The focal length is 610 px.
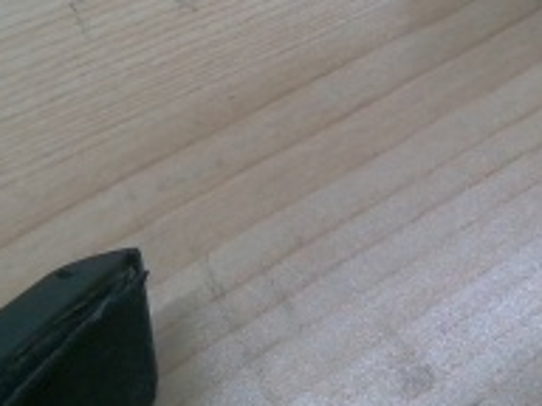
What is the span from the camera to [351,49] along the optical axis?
0.130 metres

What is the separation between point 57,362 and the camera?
7.1 centimetres

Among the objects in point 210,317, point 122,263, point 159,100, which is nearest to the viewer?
point 122,263

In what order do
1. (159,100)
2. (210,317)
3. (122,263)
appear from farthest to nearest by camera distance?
(159,100) → (210,317) → (122,263)

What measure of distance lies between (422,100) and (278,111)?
2.9cm

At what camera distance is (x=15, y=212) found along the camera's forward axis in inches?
4.90

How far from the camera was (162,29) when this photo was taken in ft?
0.465

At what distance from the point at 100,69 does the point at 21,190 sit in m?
0.031

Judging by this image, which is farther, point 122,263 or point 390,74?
point 390,74

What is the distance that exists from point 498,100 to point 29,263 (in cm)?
9.3

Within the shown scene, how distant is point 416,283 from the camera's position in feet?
0.337

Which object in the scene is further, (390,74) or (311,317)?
(390,74)

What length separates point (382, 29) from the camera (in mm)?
131

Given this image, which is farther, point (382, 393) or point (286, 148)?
point (286, 148)

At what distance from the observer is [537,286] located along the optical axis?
9.8 centimetres

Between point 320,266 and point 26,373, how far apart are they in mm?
53

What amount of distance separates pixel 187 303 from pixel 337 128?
0.143 feet

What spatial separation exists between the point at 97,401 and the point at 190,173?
54 millimetres

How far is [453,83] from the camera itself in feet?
0.399

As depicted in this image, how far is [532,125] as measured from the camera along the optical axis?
114 mm

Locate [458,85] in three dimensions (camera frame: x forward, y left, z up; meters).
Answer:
(0.121, -0.038, 0.024)

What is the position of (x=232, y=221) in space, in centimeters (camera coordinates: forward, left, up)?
(11.5, 0.6, -0.3)

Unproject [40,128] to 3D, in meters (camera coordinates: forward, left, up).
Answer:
(0.134, 0.045, 0.015)
